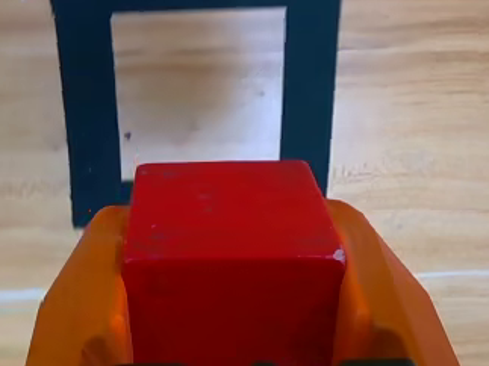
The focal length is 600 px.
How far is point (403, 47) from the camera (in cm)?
22.0
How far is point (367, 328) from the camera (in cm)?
10.0
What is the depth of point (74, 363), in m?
0.094
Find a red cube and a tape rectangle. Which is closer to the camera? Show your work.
Red cube: at (230, 262), depth ≈ 10.9 cm
Tape rectangle: at (191, 74), depth ≈ 22.0 cm
Comparison: 10.9 < 22.0
Closer to the camera: red cube
